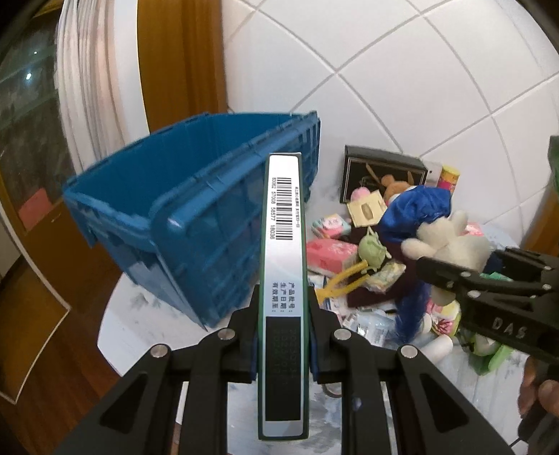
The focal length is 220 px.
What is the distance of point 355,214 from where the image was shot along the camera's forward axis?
1.845ft

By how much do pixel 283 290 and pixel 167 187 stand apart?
2.042ft

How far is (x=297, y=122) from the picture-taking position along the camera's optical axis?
0.455 m

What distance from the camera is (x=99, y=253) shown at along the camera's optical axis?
1.258 m

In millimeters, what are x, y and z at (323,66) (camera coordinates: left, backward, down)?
(-149, -608, -562)

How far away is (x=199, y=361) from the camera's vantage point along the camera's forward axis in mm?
62

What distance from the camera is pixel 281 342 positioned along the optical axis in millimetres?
77

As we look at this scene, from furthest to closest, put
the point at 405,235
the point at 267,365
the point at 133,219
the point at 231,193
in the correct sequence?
the point at 231,193
the point at 133,219
the point at 405,235
the point at 267,365

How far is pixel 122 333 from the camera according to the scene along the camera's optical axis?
0.361 meters

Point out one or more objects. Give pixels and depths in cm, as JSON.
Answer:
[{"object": "tiled wall", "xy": [390, 64], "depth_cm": 51.3}, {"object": "blue crate", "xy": [196, 208], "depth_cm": 21.2}, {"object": "thin green box", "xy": [284, 287], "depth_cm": 8.9}]

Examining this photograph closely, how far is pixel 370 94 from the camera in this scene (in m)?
0.609

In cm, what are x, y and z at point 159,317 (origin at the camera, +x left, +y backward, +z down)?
(26.7, -40.7, 19.6)

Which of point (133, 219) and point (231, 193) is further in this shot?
point (231, 193)

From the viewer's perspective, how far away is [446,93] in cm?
47.8

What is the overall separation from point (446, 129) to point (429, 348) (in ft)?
2.303

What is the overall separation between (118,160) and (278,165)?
516 mm

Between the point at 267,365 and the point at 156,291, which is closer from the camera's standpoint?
the point at 267,365

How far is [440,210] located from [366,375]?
149mm
